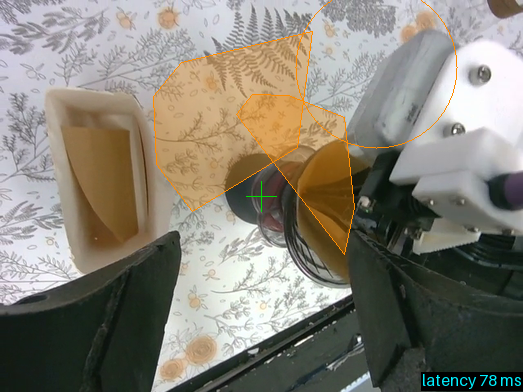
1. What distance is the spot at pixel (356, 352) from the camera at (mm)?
500 mm.
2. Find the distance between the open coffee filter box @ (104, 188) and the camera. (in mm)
287 mm.
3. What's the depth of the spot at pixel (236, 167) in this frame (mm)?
396 mm.
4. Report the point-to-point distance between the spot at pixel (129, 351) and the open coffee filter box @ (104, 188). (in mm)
227 mm.
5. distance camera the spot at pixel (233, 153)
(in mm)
398 mm.
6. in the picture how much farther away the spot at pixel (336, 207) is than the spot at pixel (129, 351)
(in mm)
111 mm.
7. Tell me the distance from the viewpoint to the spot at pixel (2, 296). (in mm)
321 mm.
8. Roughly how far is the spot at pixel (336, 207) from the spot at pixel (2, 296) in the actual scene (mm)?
346 mm.
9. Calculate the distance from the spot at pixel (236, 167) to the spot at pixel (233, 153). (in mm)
18 mm.
